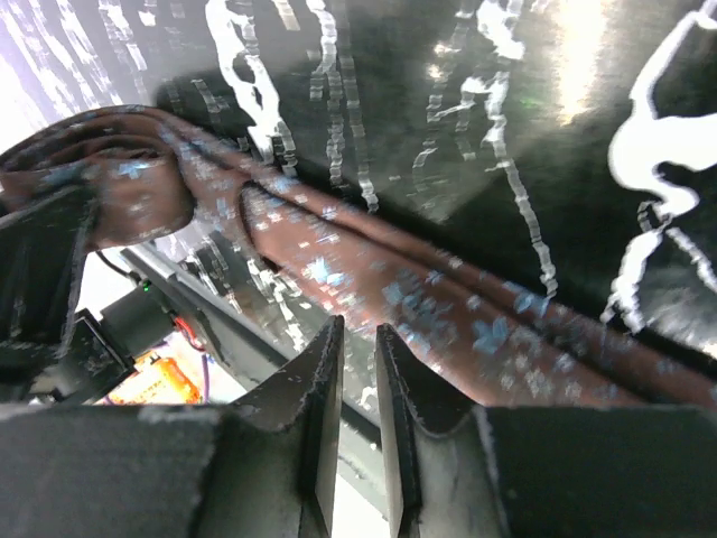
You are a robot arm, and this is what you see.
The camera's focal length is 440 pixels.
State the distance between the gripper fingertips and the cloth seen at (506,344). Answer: ~0.052 metres
